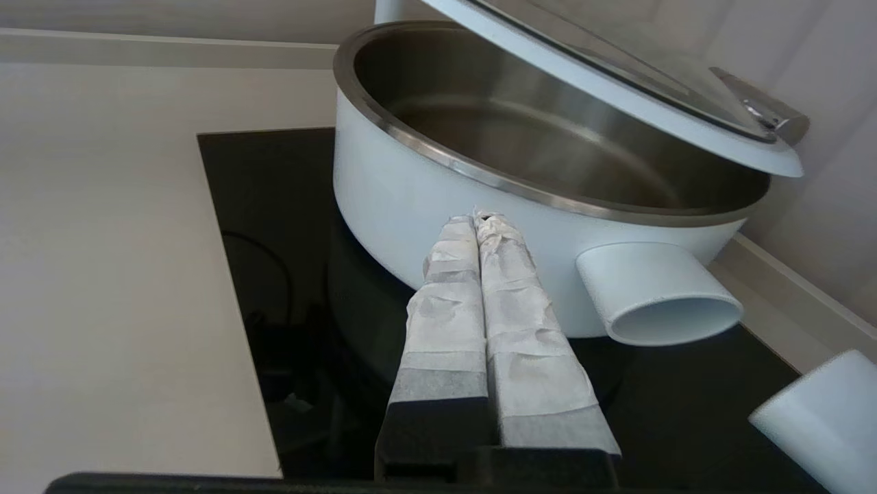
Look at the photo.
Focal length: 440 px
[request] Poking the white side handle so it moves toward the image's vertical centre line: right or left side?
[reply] right
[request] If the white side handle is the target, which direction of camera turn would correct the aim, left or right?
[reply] right
